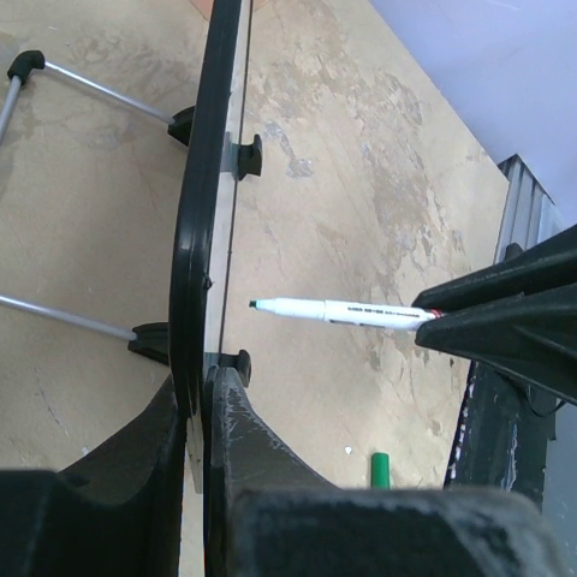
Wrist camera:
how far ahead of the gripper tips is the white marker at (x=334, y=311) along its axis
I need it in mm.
59 millimeters

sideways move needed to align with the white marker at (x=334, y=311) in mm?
right: 50 millimeters

